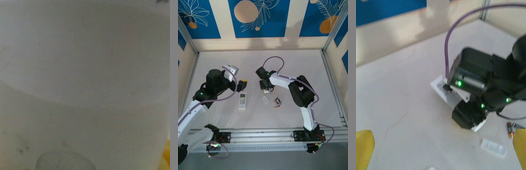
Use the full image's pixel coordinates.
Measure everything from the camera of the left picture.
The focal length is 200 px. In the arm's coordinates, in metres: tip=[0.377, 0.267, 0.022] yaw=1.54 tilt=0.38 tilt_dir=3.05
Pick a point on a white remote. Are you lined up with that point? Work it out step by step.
White remote: at (81, 72)
Spot straight below the gripper: (68, 138)
Gap right in the picture ≈ 0.002 m
Gap up in the picture ≈ 0.036 m
Picture right, in the arm's axes = (cos(yaw), sin(yaw)) = (cos(1.54), sin(1.54)) = (0.031, 1.000)
Picture up, in the arm's axes = (-sin(yaw), cos(yaw)) = (-1.000, 0.031)
Move = gap right × picture right + gap up × picture up = 0.002 × (0.031, 1.000) + 0.036 × (-1.000, 0.031) = (-0.036, 0.003) m
New position = tip + move = (0.377, 0.267) + (-0.036, 0.003) = (0.341, 0.270) m
Length of the move = √((-0.036)² + 0.003²) = 0.036 m
Lined up (within 0.02 m)? 0.036 ≥ 0.02, so no
